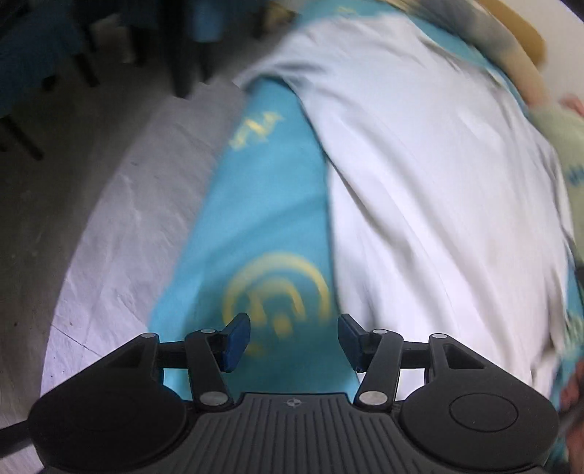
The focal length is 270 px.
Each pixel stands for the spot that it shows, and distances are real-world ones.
The distance separating point (x=199, y=63) and point (x=221, y=191) is roughly 736 mm.
Relative to the camera, point (x=423, y=115) sits at a depth of 277 mm.
Along the camera's viewing axis, point (x=199, y=63) is 672 mm out.
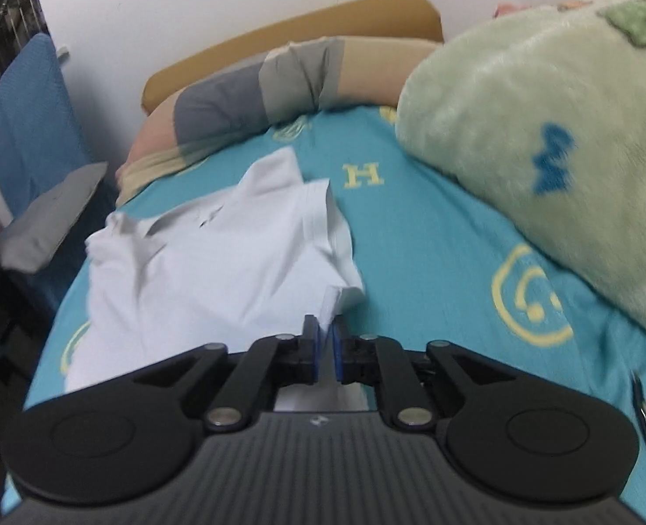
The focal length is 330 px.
The distance separating point (x=197, y=241) and point (x=233, y=430) is roughly 248 mm.
Relative to the camera, point (x=215, y=230) sits at a depth of 283 mm.
Along the camera's viewing axis, point (x=572, y=93) is 150 mm out.
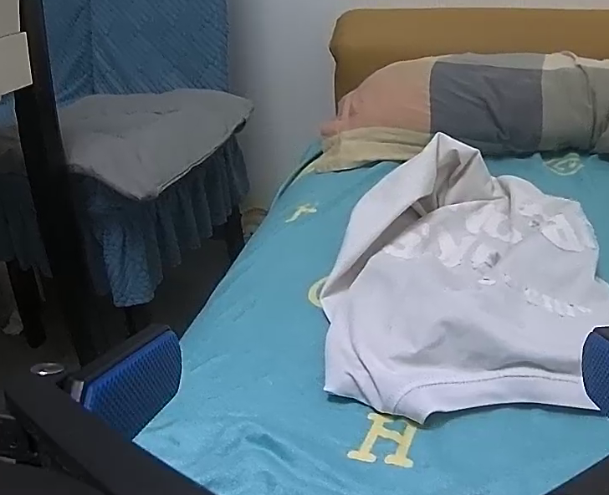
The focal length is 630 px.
The distance separating point (x=88, y=108) and point (x=50, y=437) is roughly 1153 mm.
Relative to the camera, point (x=76, y=484) sits at a depth of 68 mm.
Along the camera's viewing axis, point (x=467, y=84) is 848 mm out.
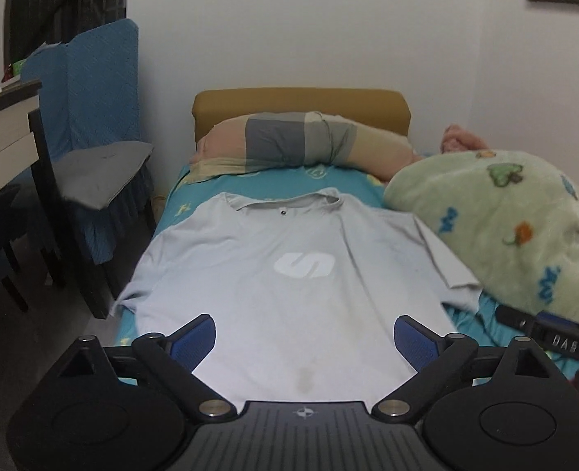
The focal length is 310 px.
The distance separating point (x=94, y=205) and point (x=495, y=32) is roughly 1589 mm.
Relative to the camera, point (x=262, y=260) sits at a depth of 477 mm.
Along the camera's viewing axis, point (x=558, y=168) is 687 mm out.
